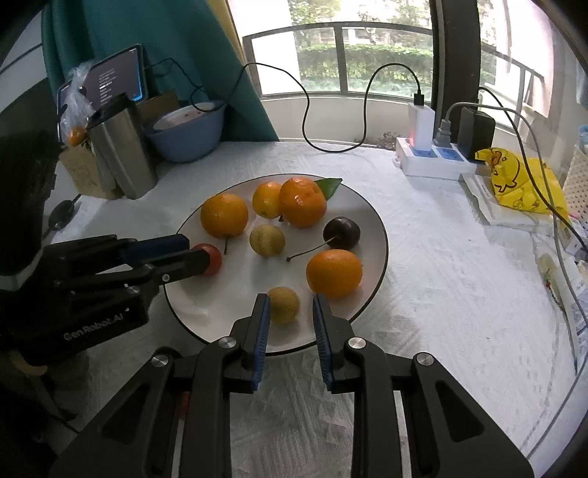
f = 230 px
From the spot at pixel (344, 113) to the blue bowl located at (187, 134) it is 157.0 cm.
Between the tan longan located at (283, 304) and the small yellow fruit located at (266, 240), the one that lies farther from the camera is the small yellow fruit.
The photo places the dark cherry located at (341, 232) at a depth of 16.7 cm.
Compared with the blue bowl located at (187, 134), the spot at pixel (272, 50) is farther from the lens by 107.8 cm.
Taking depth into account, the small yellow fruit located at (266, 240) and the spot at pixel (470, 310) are 17.1 cm apart.
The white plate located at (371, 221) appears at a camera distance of 17.0 cm.
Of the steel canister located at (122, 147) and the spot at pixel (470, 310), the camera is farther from the steel canister located at (122, 147).
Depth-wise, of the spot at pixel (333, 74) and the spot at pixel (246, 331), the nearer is the spot at pixel (246, 331).
